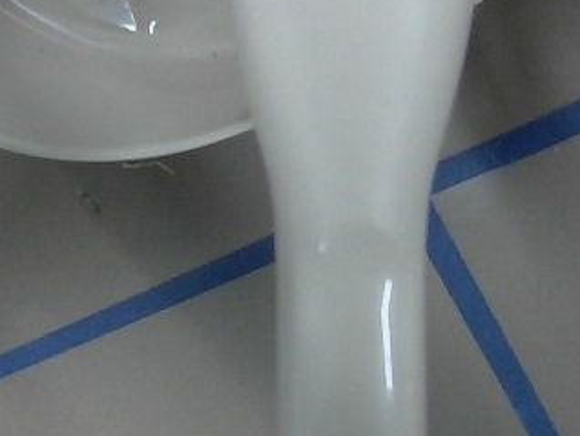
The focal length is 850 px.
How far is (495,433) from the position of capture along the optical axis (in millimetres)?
309

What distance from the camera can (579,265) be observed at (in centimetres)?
27.3

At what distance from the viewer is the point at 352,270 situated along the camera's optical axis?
0.124 metres

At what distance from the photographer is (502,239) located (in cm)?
27.3

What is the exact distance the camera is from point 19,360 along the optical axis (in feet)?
1.080

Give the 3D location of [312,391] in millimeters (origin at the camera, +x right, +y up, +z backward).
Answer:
(3, -26, -126)

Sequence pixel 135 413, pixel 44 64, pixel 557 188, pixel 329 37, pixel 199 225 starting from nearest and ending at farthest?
pixel 329 37 < pixel 44 64 < pixel 557 188 < pixel 199 225 < pixel 135 413

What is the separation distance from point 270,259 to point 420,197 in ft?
0.541

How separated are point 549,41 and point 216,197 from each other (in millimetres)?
115

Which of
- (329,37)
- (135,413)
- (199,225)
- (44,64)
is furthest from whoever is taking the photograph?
(135,413)

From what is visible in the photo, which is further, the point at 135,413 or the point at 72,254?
the point at 135,413

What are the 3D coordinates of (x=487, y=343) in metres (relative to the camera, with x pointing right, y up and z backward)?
(0.068, -0.043, -0.292)

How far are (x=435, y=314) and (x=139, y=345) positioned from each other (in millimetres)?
110

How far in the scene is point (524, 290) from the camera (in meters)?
0.280

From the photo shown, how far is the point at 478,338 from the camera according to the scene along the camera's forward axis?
0.291 metres

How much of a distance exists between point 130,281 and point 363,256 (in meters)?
0.192

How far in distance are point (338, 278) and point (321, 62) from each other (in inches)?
1.23

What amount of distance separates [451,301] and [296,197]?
0.172m

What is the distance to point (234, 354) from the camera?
311mm

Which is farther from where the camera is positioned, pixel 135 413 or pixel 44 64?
pixel 135 413

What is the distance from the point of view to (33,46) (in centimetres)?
24.1

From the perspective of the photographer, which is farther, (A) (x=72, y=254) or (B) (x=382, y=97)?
(A) (x=72, y=254)

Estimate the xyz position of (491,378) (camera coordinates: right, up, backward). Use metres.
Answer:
(0.071, -0.056, -0.298)
